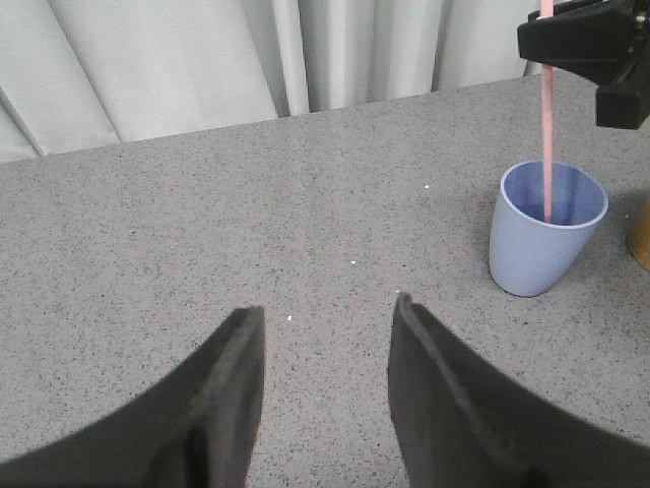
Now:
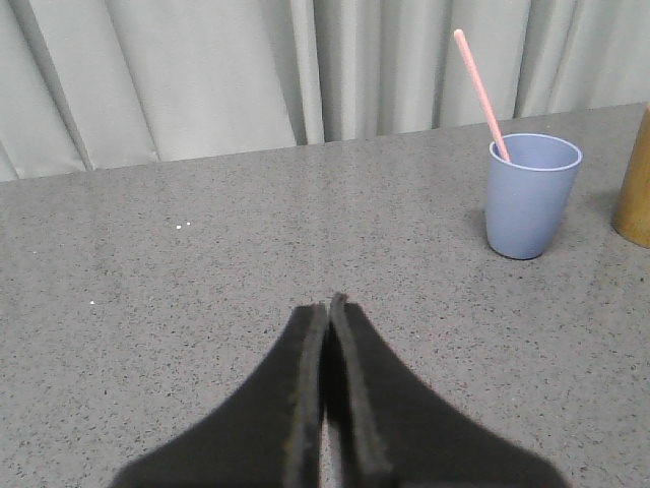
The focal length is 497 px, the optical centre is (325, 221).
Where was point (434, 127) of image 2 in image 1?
[433, 89]
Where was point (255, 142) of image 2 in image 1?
[229, 117]
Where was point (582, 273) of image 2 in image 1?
[592, 318]
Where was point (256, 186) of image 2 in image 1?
[232, 182]
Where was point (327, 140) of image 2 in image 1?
[312, 109]
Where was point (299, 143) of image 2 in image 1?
[280, 115]
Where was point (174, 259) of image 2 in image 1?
[142, 295]
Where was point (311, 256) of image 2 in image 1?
[295, 290]
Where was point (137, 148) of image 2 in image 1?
[92, 130]
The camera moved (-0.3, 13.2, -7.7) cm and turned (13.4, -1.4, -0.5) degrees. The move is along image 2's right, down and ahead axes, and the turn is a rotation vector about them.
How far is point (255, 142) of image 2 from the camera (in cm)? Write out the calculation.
Match in image 1: (229, 117)
Lens distortion: small
With the camera's turn undone = (229, 117) rotated by (-13.4, 1.4, 0.5) degrees = (244, 234)
Shift in y = 234 − 142 = 92 px
Pixels from centre = 234 − 221 = 13 px
Depth = (focal length × move down − pixels from centre × move ahead) ÷ shift = (497 × 13.2 − 13 × (-7.7)) ÷ 92 = (6560.4 − (-100.1)) ÷ 92 = 6660.5 ÷ 92 = 72.4 cm
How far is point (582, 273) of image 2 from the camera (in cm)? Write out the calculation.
Match in image 1: (592, 318)
Lens distortion: small
With the camera's turn undone = (592, 318) rotated by (-13.4, 1.4, 0.5) degrees = (629, 452)
Shift in y = 452 − 273 = 179 px
Pixels from centre = 452 − 221 = 231 px
Depth = (focal length × move down − pixels from centre × move ahead) ÷ shift = (497 × 13.2 − 231 × (-7.7)) ÷ 179 = (6560.4 − (-1778.7)) ÷ 179 = 8339.1 ÷ 179 = 46.6 cm
